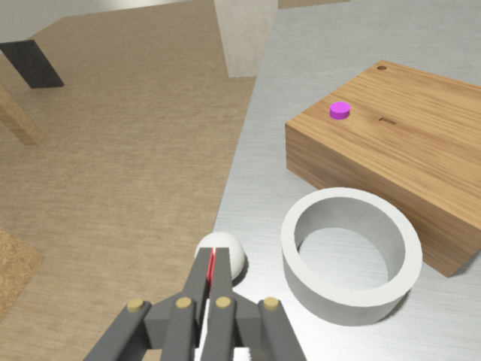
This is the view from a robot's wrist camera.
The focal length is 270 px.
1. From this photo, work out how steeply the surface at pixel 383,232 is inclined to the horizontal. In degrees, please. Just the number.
90
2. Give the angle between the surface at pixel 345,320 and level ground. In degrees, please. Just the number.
90
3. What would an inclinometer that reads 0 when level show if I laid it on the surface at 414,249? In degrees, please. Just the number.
0
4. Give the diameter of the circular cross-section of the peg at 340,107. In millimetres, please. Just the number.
18
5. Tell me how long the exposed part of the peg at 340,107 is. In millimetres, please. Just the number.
8
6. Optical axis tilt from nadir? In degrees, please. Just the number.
43
